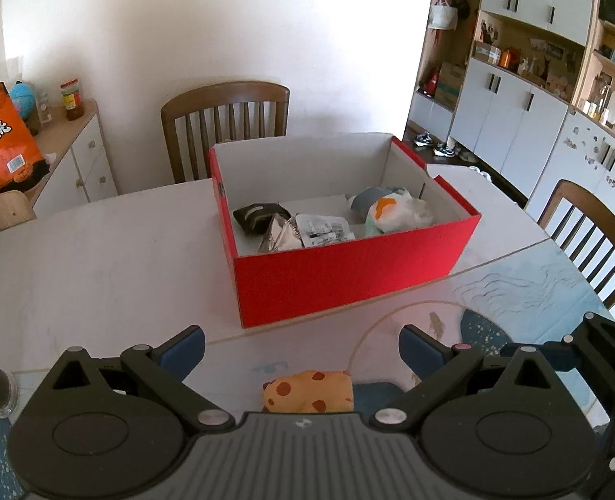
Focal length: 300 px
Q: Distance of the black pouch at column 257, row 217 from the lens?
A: The depth is 38.1 cm.
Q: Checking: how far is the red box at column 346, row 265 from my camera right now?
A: 27.5 cm.
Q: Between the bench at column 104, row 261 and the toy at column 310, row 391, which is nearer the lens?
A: It's the toy.
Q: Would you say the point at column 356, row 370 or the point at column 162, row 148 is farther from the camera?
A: The point at column 162, row 148 is deeper.
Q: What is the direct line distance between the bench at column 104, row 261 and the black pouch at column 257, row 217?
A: I'd say 22.3 cm.
